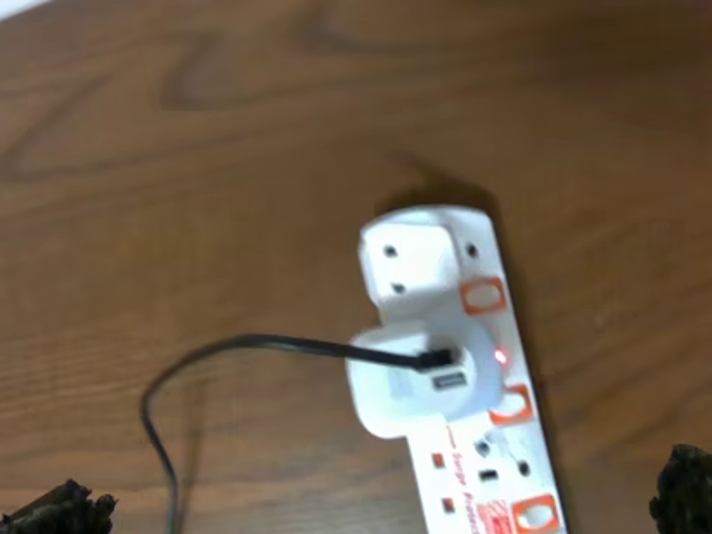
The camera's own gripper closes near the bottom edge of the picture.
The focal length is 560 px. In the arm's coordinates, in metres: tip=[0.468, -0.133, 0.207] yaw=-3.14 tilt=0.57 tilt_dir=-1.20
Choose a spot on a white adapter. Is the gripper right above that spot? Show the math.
White adapter: pixel (461, 413)
Going straight down, the gripper lands at: (436, 423)
Error right in the picture ≈ 0.010 m
Error up in the picture ≈ 0.004 m
Picture right, in the arm's axes = (cos(yaw), sin(yaw)) = (cos(-3.14), sin(-3.14)) = (-1.000, -0.002)
Picture up, in the arm's axes = (-sin(yaw), cos(yaw)) = (0.002, -1.000)
Move = error right × picture right + error up × picture up = 0.010 × (-1.000, -0.002) + 0.004 × (0.002, -1.000) = (-0.010, -0.004) m
Goal = tip + move = (0.468, -0.133) + (-0.010, -0.004) = (0.458, -0.137) m
Distance to move = √((-0.010)² + (-0.004)²) = 0.011 m
Lined up (within 0.02 m)? 0.011 < 0.02, so yes
